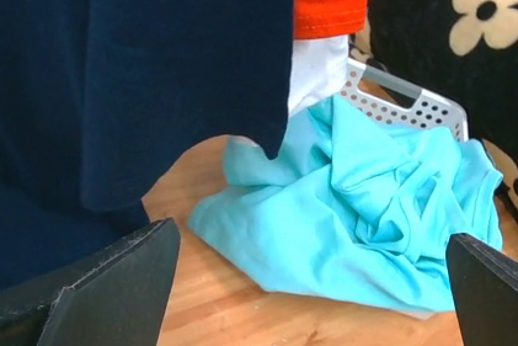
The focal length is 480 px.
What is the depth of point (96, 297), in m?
0.096
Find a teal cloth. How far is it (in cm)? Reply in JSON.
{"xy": [348, 218], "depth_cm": 45.3}
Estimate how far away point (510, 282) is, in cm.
10.2
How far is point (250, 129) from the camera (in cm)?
27.6
